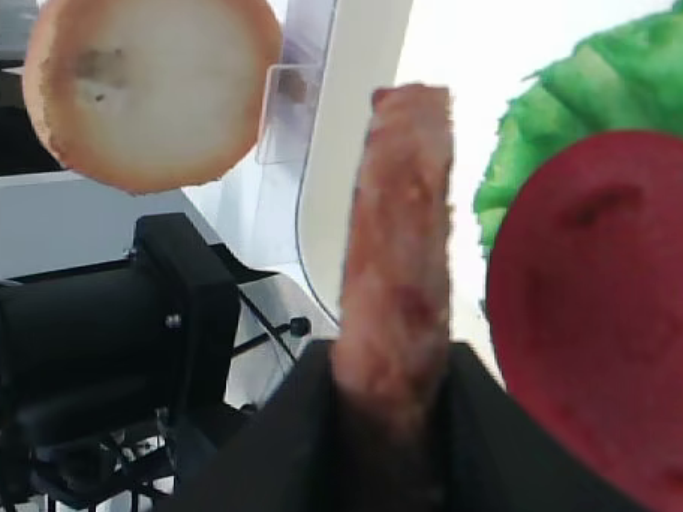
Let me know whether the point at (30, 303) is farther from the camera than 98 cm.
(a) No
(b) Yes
a
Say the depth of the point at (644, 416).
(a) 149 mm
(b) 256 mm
a
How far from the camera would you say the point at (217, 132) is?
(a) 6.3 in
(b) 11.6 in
b
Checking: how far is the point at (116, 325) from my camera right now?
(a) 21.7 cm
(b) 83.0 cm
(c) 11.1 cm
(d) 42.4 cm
d
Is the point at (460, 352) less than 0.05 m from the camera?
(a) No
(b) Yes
a
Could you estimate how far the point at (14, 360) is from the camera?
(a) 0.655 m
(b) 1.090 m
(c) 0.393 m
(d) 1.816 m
c
